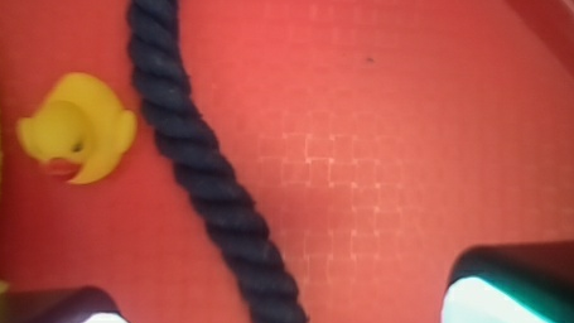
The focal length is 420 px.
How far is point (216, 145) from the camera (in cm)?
13.3
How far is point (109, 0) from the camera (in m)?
0.139
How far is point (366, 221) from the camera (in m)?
0.145
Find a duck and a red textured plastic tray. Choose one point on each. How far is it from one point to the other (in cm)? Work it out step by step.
Duck: at (81, 131), depth ≈ 11.5 cm
Red textured plastic tray: at (418, 91), depth ≈ 14.8 cm
Difference across the image ≈ 10.5 cm
Depth difference = 14.8 − 11.5 = 3.3 cm
Total distance = √(difference across the image² + depth difference²) = √(10.5² + 3.3²) = 11.0 cm
